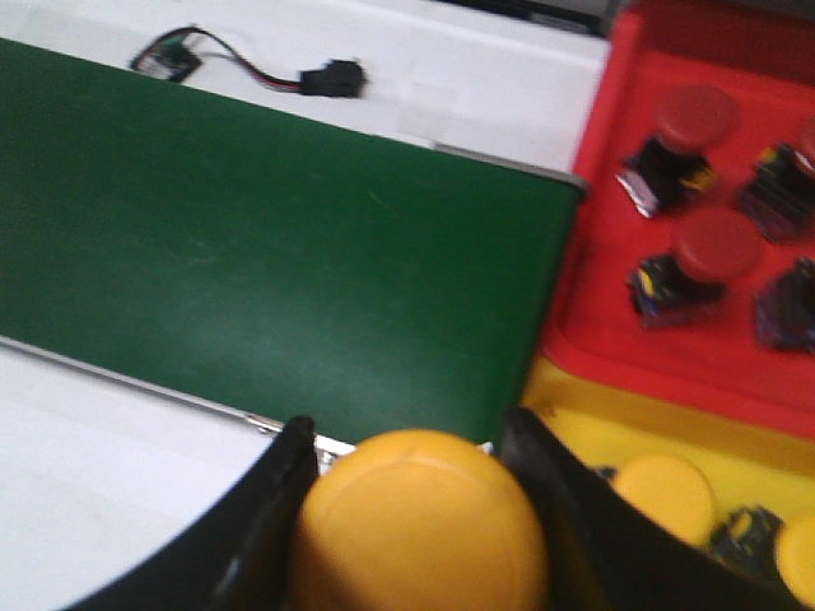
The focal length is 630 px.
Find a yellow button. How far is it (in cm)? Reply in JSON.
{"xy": [417, 522], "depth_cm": 8.7}
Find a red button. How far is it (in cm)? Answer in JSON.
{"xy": [697, 115], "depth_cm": 30.1}
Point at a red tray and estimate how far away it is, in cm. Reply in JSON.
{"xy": [708, 363], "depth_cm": 33.2}
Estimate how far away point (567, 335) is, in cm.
34.0
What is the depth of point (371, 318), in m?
0.279
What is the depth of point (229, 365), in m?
0.274
